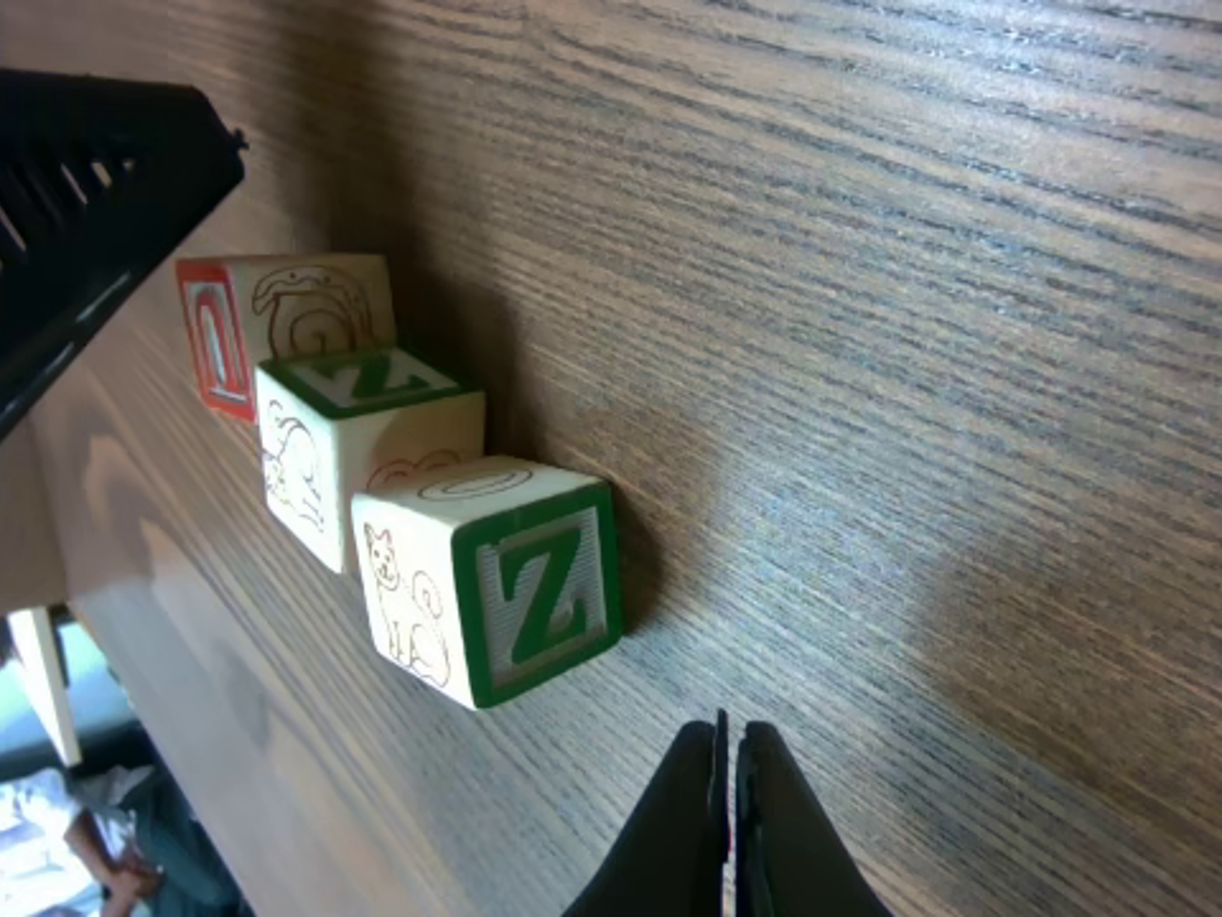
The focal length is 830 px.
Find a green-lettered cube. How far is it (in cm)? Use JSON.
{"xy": [487, 536], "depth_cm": 12.0}
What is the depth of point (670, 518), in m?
0.128
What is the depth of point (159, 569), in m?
0.363
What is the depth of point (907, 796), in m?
0.110
